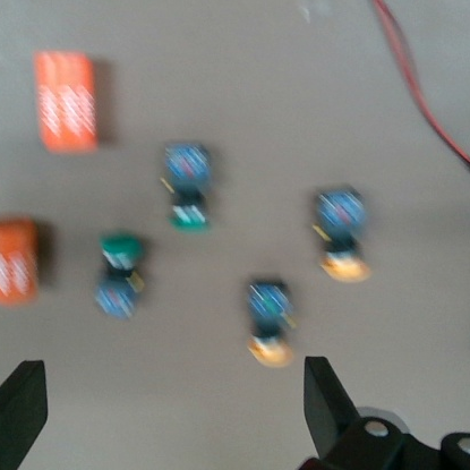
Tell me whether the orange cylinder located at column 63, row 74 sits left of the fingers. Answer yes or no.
yes
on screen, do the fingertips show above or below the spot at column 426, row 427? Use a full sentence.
The fingertips appear above the spot at column 426, row 427 in the photo.
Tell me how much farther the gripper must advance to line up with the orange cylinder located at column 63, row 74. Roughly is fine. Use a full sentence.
Along where the gripper points, the separation between its tips and the orange cylinder located at column 63, row 74 is 0.22 m.
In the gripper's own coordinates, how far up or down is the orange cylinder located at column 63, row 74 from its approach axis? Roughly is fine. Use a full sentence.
In the end effector's frame, the vertical correction needed to align with the orange cylinder located at column 63, row 74 is 0.15 m up.
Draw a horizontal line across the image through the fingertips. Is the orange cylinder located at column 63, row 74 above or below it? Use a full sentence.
In the image, the orange cylinder located at column 63, row 74 is above the fingertips.
